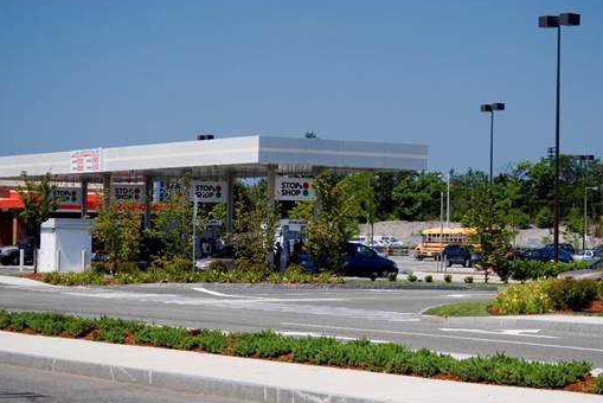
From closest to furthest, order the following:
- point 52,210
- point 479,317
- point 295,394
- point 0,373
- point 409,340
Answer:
point 295,394 → point 0,373 → point 409,340 → point 479,317 → point 52,210

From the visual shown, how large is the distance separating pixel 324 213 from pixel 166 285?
6797 millimetres

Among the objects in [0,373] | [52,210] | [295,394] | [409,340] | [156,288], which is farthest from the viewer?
[52,210]

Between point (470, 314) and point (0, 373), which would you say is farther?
point (470, 314)

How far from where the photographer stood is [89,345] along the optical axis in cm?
1741

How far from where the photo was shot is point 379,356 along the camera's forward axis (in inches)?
568

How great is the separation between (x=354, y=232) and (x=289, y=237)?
4076 millimetres

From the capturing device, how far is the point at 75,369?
15.2m

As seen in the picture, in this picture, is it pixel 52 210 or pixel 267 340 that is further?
pixel 52 210

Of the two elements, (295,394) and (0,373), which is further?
(0,373)

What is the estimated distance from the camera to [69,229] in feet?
147

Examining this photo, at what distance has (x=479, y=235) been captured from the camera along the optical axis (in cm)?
4404

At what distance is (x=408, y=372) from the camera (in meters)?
14.0

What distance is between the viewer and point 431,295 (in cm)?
3680

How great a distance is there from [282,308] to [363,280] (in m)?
16.4

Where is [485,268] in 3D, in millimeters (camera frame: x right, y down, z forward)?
(7598, 2771, 44599)

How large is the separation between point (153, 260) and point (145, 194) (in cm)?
1283

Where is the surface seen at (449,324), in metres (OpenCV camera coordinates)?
(3.38, 2.80, 24.63)

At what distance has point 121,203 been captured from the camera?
162 feet

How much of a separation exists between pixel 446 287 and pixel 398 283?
1940 millimetres

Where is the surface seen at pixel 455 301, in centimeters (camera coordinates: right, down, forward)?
(468, 304, 3279)

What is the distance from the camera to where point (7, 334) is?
63.0 feet

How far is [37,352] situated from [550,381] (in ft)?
25.5
